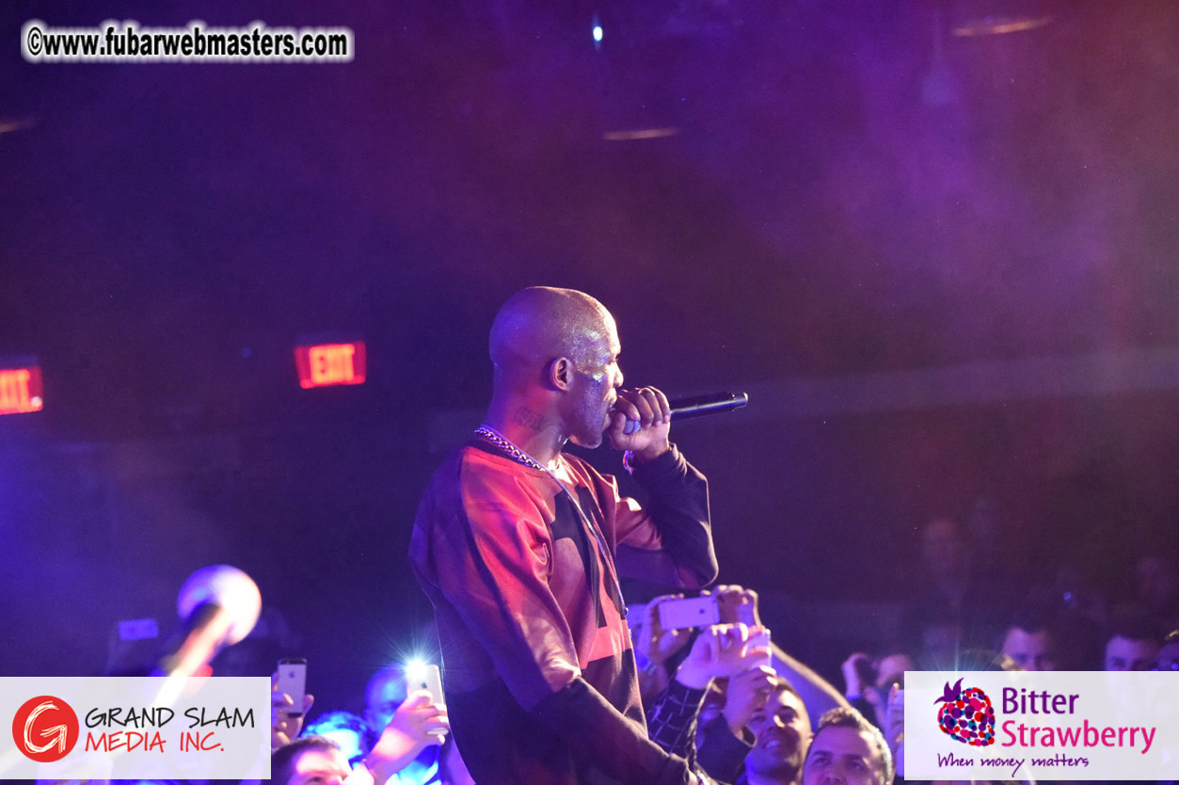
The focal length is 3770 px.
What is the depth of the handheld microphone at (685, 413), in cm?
585.0
